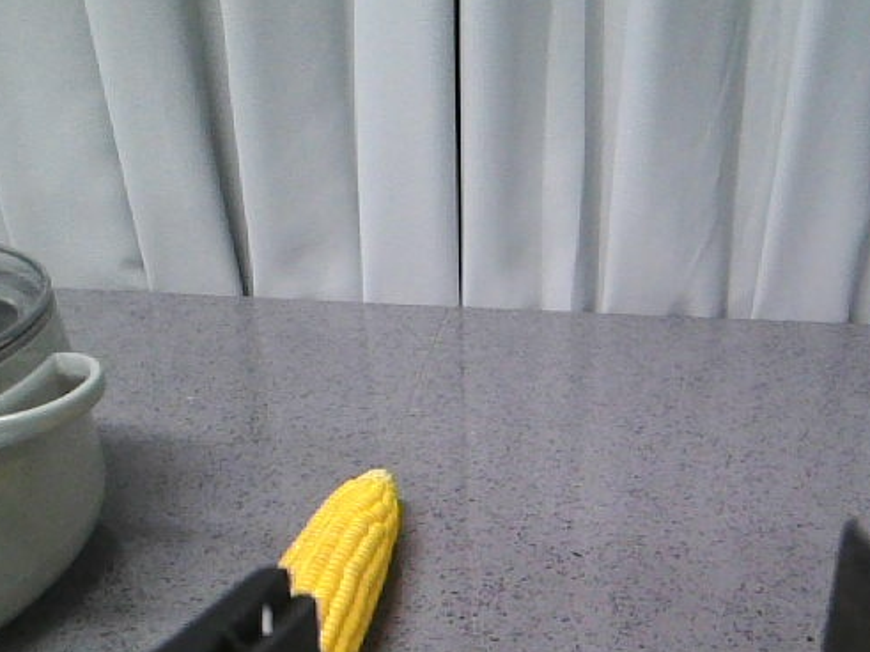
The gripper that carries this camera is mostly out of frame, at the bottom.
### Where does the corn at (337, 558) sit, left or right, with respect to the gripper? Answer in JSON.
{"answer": "left"}

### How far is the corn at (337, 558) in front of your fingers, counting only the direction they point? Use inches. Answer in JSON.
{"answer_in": 10}

